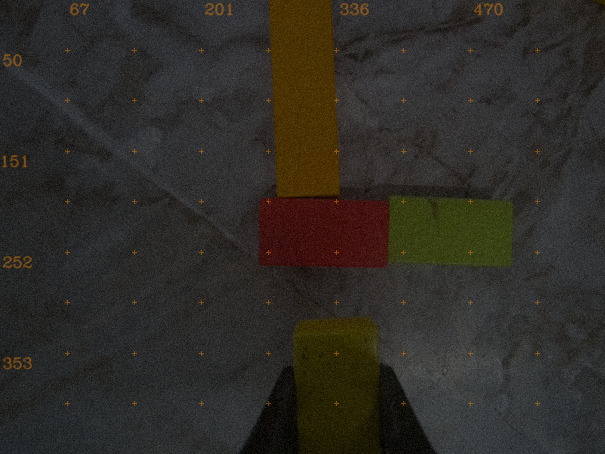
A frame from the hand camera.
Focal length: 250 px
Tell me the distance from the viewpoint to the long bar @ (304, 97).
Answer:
4.8 in
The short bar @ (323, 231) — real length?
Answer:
2.4 in
